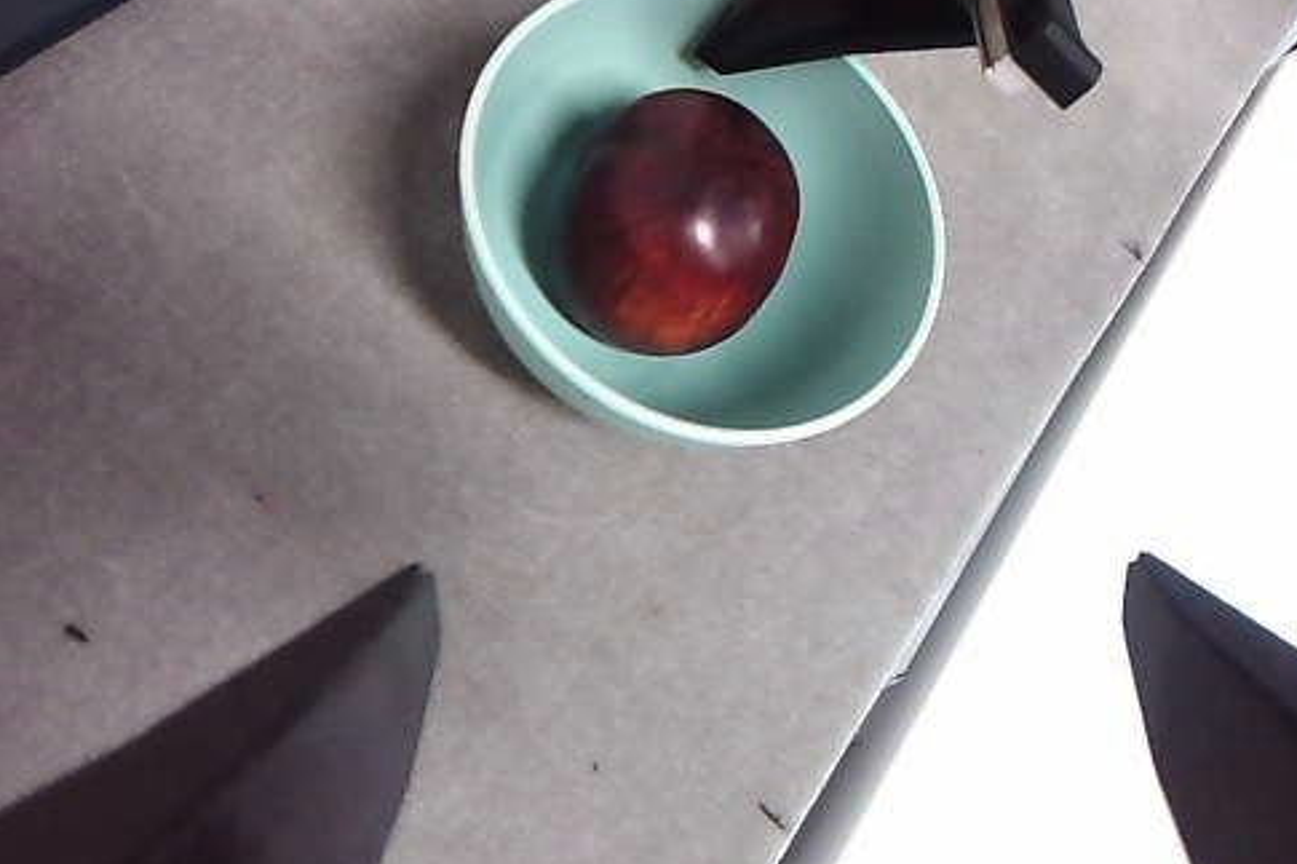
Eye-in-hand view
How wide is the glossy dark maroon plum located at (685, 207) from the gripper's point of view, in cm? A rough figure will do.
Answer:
5 centimeters.
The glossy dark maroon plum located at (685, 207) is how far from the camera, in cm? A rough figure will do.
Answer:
28 centimeters.
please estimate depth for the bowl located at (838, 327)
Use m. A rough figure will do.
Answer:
0.31 meters.
